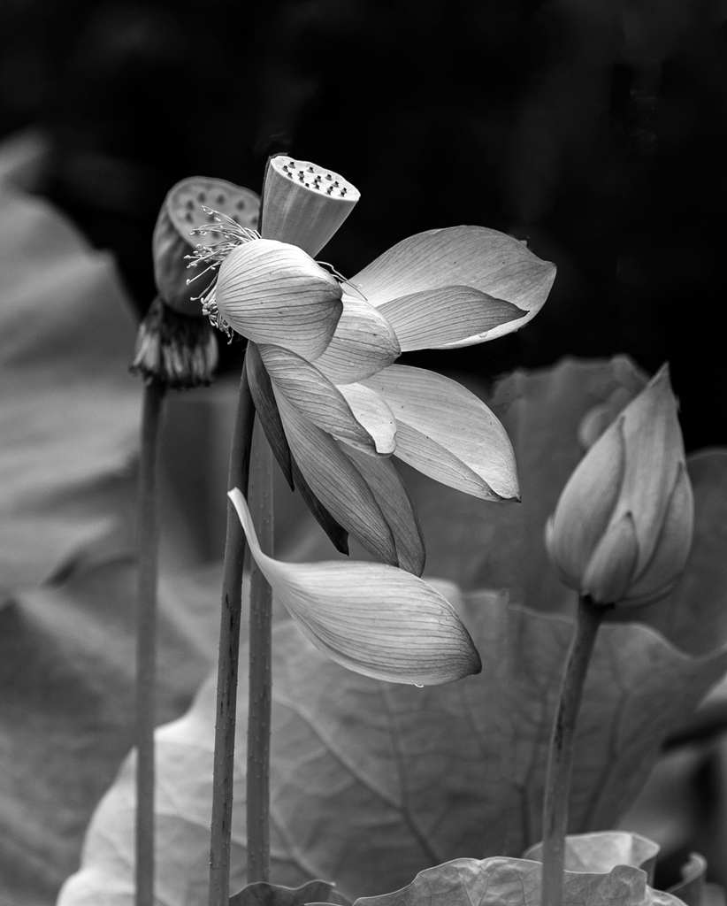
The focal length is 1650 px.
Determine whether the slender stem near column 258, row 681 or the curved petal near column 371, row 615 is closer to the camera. the curved petal
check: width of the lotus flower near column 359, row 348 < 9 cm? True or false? false
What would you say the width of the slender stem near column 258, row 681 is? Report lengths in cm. 0.8 cm
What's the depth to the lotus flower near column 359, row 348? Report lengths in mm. 671 mm
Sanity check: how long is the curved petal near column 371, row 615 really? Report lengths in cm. 12.1 cm
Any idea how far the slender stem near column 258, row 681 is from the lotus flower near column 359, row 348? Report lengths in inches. 7.1 in
